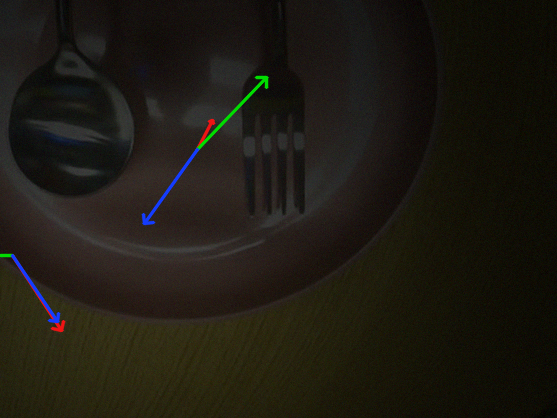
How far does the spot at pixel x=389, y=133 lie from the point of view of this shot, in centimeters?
18.8
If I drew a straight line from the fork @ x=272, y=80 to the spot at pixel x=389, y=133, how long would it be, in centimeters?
5.5
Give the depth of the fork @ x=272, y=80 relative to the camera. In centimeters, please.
17.3
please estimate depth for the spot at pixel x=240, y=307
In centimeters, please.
18.6
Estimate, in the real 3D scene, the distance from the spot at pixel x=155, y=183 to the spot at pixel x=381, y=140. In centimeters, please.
9.5
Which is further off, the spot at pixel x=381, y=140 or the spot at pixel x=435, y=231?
spot at pixel x=435, y=231
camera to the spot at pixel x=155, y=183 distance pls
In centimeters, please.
18.3
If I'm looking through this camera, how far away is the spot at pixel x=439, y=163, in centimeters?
21.8
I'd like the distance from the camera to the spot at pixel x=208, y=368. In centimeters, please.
23.7
